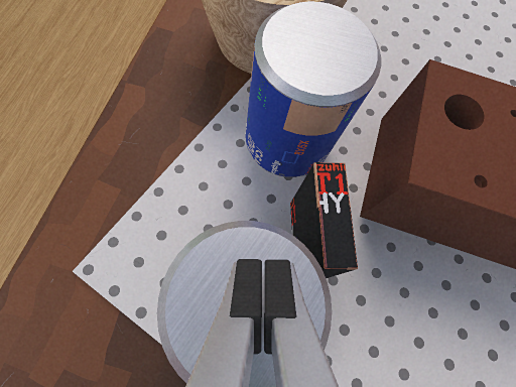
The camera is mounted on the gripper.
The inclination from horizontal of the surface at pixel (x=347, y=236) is 1 deg.
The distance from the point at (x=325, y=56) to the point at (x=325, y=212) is 8.6 centimeters.
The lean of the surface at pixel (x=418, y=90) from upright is 0 deg.
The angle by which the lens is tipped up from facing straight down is 20 deg.
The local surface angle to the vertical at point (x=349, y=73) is 90 deg.
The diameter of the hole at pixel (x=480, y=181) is 0.9 centimeters.
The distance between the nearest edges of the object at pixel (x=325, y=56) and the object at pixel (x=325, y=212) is 2.1 centimeters.
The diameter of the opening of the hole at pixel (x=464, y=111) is 2.7 centimeters.
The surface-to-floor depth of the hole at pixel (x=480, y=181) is 0.5 centimeters.
